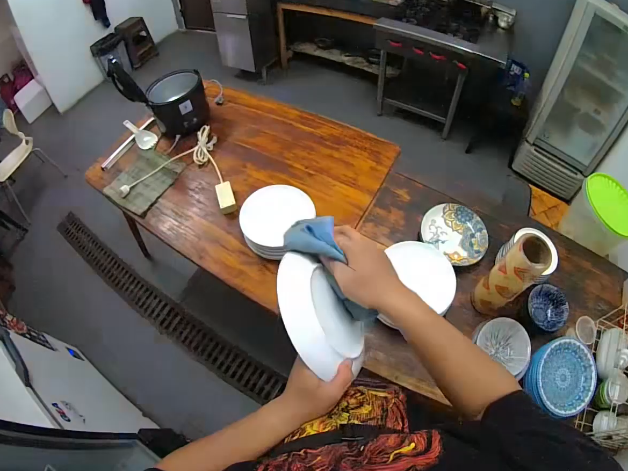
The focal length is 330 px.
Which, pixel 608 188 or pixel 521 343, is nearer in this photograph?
pixel 521 343

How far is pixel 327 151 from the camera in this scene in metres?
1.29

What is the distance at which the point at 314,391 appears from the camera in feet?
1.32

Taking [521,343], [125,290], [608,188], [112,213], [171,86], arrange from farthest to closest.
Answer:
[112,213]
[125,290]
[171,86]
[608,188]
[521,343]

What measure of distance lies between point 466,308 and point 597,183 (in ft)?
2.54

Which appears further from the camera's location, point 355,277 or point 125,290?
point 125,290

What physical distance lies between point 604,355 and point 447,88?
6.480 ft

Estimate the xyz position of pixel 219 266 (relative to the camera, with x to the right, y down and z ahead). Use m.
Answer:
(-0.295, 0.098, 1.001)

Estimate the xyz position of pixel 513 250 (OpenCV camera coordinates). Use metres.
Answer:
(0.458, 0.040, 0.664)

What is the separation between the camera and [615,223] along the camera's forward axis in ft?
2.78

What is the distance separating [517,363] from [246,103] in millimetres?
1502

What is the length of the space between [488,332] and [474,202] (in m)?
0.54

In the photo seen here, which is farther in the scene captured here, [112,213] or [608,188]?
[112,213]

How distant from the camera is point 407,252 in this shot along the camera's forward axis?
857 mm

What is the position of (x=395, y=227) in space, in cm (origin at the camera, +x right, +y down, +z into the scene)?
(26.2, -2.5, 105.2)

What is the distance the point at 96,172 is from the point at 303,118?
0.99 metres

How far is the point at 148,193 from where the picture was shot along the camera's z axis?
3.732ft

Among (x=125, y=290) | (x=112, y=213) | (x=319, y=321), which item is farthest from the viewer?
(x=112, y=213)

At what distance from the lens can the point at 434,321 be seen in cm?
41.1

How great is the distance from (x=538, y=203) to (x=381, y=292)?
117.5 centimetres

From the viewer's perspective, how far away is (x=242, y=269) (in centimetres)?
97.7

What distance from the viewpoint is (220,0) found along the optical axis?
6.540 ft

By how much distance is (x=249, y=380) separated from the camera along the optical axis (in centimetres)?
151.8
